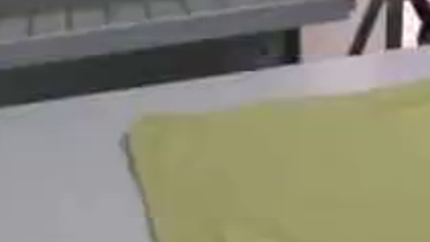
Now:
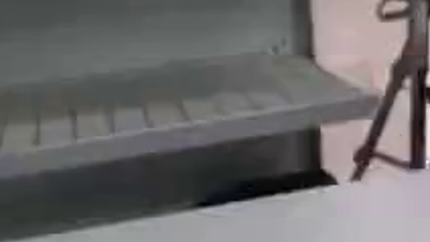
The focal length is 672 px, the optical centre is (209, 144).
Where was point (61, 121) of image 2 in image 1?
[19, 20]
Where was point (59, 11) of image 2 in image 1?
out of view
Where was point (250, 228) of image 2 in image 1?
[179, 108]
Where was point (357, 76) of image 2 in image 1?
out of view
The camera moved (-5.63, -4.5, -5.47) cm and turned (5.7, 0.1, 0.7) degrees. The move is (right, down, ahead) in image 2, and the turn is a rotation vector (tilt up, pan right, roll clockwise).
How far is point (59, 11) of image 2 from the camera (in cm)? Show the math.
In image 1: out of view, so can't triangulate
Depth ≈ 128.7 cm
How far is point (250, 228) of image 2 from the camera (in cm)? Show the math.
In image 1: (179, 108)
Lens distortion: small
Without the rotation = (179, 108) rotated by (-5.7, -0.1, -0.7) degrees = (178, 175)
Parallax in x = 178 - 250 = -72 px
Pixels from centre = 178 - 209 = -31 px
Depth = (focal length × move right - pixels from centre × move ahead) / parallax = (672 × (-5.63) - (-31) × (-5.47)) / (-72) = (-3783.36 - 169.57) / (-72) = -3952.93 / (-72) = 54.9 cm
